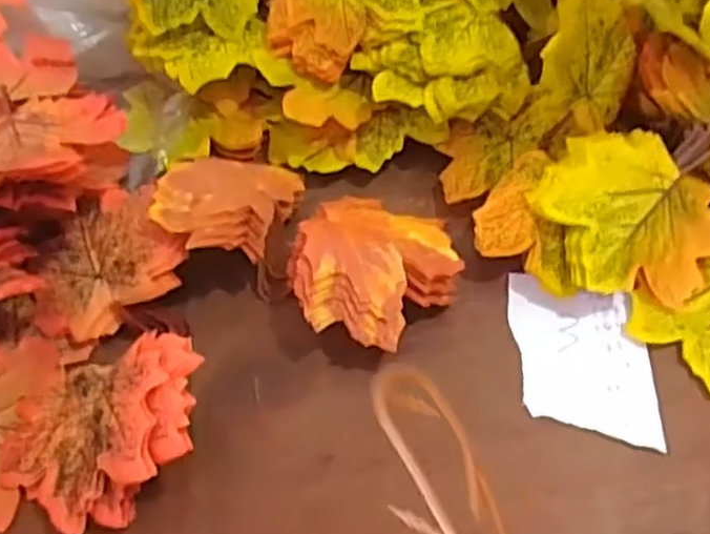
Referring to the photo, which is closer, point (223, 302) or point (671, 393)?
point (671, 393)

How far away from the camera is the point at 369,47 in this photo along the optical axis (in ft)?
1.469

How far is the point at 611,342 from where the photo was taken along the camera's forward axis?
1.275 feet

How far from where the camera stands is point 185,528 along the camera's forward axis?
0.351 metres

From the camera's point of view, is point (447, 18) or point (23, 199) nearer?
point (23, 199)

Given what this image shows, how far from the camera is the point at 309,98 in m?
0.454

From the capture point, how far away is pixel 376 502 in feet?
1.141

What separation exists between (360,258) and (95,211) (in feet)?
0.479

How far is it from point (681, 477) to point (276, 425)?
192 mm

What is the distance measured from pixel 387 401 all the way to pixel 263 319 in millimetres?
204

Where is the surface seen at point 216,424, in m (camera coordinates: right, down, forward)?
(-0.068, 0.077, 0.378)

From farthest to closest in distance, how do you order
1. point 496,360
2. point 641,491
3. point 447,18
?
point 447,18 → point 496,360 → point 641,491

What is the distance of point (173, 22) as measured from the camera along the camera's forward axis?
45.8 centimetres

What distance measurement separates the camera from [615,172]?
0.395m

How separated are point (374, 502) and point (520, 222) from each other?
0.519 ft

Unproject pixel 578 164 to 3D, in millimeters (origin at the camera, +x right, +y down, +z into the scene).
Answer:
(117, -54, 401)

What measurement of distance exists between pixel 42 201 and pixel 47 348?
0.246 ft

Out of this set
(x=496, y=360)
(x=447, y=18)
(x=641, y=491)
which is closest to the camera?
(x=641, y=491)

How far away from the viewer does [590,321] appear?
39.7 cm

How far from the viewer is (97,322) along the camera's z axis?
0.391 metres

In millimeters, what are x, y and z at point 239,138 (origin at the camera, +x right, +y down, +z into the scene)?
(-71, -79, 474)

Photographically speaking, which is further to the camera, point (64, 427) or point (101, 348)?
point (101, 348)
